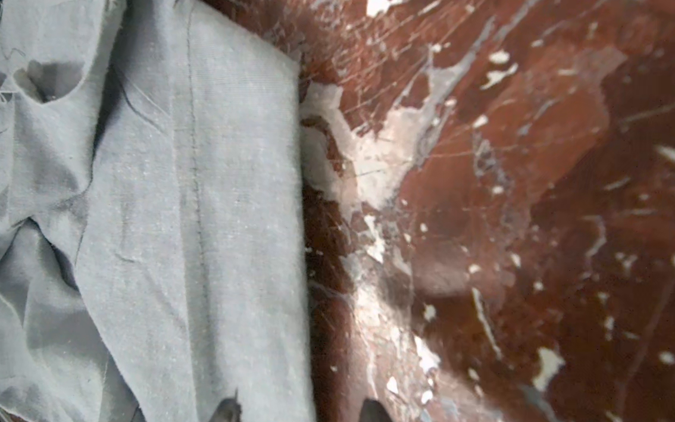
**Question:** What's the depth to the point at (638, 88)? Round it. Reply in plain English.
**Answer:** The point at (638, 88) is at a depth of 3 in.

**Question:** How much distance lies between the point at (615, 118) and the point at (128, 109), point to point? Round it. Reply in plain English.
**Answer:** Measured in 3D, the distance from the point at (615, 118) to the point at (128, 109) is 6 in.

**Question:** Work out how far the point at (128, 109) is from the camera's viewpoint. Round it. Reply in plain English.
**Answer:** From where the picture was taken, the point at (128, 109) is about 5 in away.

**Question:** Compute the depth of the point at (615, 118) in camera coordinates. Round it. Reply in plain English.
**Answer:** In this image, the depth of the point at (615, 118) is roughly 3 in.

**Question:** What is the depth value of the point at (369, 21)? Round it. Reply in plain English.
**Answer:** The distance between the lens and the point at (369, 21) is 4 in.

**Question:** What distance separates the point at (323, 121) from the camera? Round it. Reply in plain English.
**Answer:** The range from the camera to the point at (323, 121) is 5 in.

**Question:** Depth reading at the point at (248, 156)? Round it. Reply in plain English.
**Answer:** In camera coordinates, the point at (248, 156) has a depth of 4 in.

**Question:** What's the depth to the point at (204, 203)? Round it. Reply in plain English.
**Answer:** The point at (204, 203) appears at a camera distance of 5 in.

